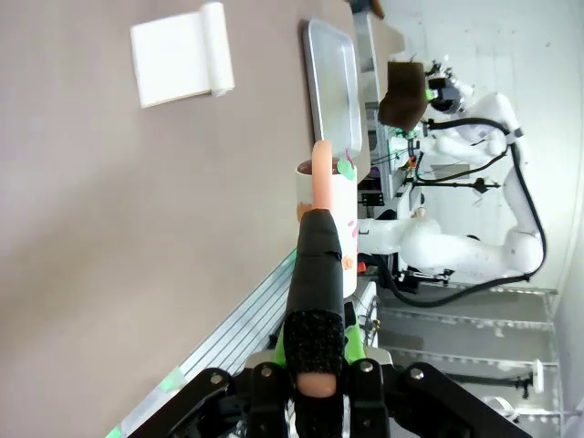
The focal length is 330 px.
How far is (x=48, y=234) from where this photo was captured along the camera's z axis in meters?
0.26

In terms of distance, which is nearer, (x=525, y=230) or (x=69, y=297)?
(x=69, y=297)

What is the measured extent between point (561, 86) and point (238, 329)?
411.5 centimetres

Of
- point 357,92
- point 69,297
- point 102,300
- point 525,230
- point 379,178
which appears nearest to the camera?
point 69,297

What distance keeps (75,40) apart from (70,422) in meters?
0.42

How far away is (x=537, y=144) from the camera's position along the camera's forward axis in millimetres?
3044

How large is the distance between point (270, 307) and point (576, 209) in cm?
414.7

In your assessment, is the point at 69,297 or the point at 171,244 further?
the point at 171,244

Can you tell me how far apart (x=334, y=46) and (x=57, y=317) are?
884mm

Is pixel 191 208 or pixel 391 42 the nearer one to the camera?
pixel 191 208

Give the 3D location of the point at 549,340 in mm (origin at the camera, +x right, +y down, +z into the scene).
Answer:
(2966, 1349, 2807)

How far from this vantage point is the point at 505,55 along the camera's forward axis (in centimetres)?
287.9

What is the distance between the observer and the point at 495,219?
3.63 m

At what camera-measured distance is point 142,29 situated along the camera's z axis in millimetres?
316

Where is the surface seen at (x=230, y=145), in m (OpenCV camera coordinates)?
(-0.096, -0.121, 0.498)

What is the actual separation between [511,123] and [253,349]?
92.5 cm

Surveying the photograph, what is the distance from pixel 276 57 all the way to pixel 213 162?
27.8cm

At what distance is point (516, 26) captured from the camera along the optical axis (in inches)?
104.68

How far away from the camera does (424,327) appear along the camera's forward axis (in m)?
3.69

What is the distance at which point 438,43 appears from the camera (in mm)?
3238

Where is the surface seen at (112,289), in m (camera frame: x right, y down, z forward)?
(-0.204, 0.075, 0.335)

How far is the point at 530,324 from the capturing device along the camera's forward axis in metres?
3.14

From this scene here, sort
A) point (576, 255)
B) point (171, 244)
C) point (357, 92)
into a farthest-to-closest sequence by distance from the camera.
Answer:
point (576, 255) > point (357, 92) > point (171, 244)
